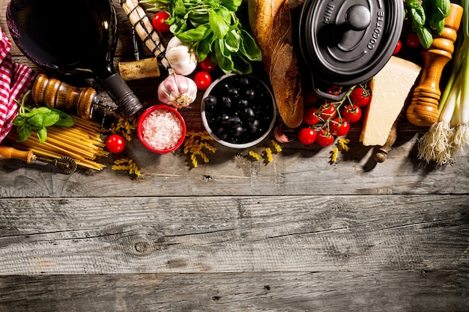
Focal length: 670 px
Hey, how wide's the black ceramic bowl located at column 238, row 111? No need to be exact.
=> 10 cm
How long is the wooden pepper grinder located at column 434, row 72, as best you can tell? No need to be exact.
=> 17 cm
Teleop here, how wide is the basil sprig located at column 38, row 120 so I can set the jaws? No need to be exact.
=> 8 cm
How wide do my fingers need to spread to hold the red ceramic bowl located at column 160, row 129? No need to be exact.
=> 6 cm
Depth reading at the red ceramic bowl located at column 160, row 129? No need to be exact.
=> 87 cm
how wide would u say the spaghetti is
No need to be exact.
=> 5 cm
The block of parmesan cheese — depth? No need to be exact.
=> 89 cm
